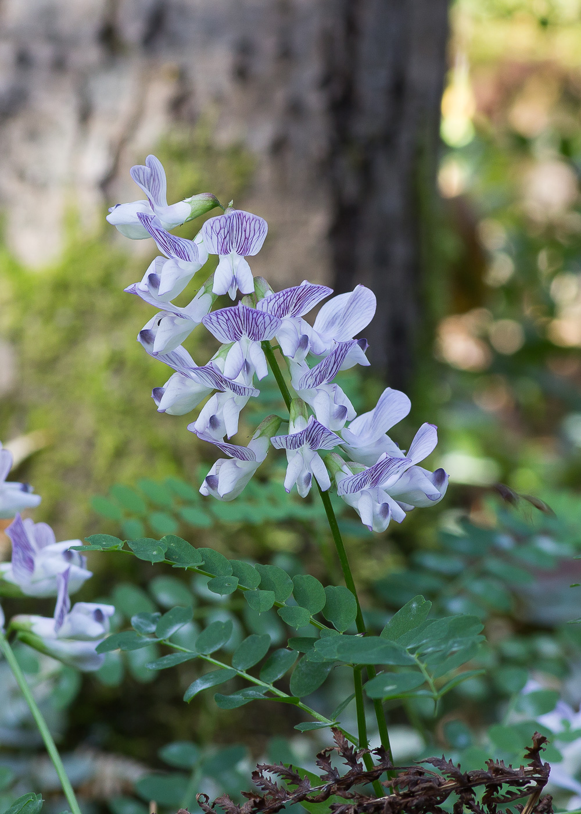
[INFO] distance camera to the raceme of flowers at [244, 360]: 18.2 centimeters
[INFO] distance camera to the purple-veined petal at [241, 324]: 18.1 centimeters
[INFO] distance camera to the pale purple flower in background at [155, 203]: 18.7 centimeters
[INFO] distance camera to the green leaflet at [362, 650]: 17.3 centimeters
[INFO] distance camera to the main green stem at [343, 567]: 18.1 centimeters
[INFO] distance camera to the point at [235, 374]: 18.3 centimeters
